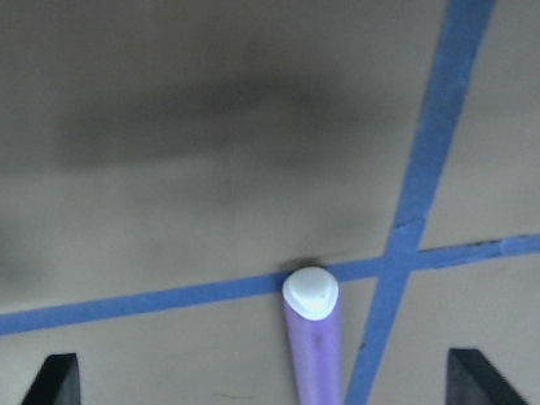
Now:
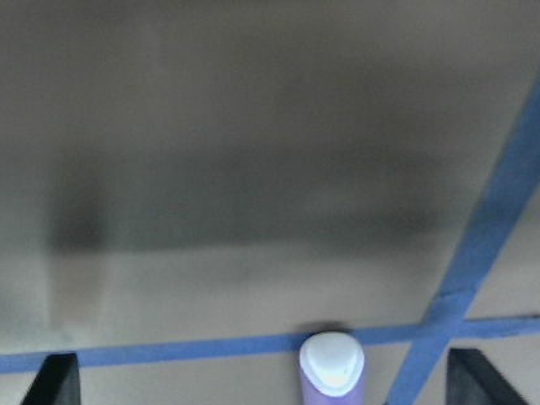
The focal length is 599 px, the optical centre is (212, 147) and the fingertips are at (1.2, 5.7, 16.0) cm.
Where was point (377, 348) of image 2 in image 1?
[350, 285]
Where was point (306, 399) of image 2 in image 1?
[292, 333]
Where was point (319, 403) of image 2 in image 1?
[304, 330]
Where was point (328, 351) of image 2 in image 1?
[307, 282]
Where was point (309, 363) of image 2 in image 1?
[292, 295]
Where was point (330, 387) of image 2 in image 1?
[311, 312]
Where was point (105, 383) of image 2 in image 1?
[110, 338]
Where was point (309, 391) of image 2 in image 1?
[294, 322]
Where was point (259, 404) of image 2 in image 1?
[249, 350]
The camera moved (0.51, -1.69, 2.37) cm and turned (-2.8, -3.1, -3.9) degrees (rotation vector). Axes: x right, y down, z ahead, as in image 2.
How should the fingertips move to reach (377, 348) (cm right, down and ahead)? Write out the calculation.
Match in image 1: (350, 285)
Lens distortion: small
Corrected for the turn = (350, 285) rotated by (2.8, 3.1, 3.9) degrees = (374, 266)
Parallax in y = 266 − 348 = -82 px
Pixels from centre = 266 − 147 = 119 px
Depth = (focal length × move down − pixels from centre × move ahead) / parallax = (599 × (-1.69) − 119 × 2.37) / (-82) = (-1012.31 − 282.03) / (-82) = -1294.34 / (-82) = 15.8 cm
Right of the camera = (x − centre x) × depth / focal length = (377 − 212) × 15.8 / 599 = 4.4 cm
Down from the camera = (y − centre y) × depth / focal length = (348 − 147) × 15.8 / 599 = 5.3 cm
From the fingertips = (right, down, depth) − fingertips = (4.4, 5.3, 15.8) − (1.2, 5.7, 16.0) = (3.2, -0.4, -0.2) cm
Between the fingers? maybe
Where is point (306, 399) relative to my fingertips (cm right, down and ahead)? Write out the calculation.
Match in image 1: (292, 333)
Lens distortion: small
Corrected for the turn = (292, 333) rotated by (2.8, 3.1, 3.9) degrees = (312, 309)
Parallax in y = 309 − 399 = -90 px
Pixels from centre = 309 − 147 = 162 px
Depth = (focal length × move down − pixels from centre × move ahead) / parallax = (599 × (-1.69) − 162 × 2.37) / (-90) = (-1012.31 − 383.94) / (-90) = -1396.25 / (-90) = 15.5 cm
Right of the camera = (x − centre x) × depth / focal length = (306 − 212) × 15.5 / 599 = 2.4 cm
Down from the camera = (y − centre y) × depth / focal length = (399 − 147) × 15.5 / 599 = 6.5 cm
From the fingertips = (right, down, depth) − fingertips = (2.4, 6.5, 15.5) − (1.2, 5.7, 16.0) = (1.2, 0.8, -0.5) cm
Between the fingers? yes
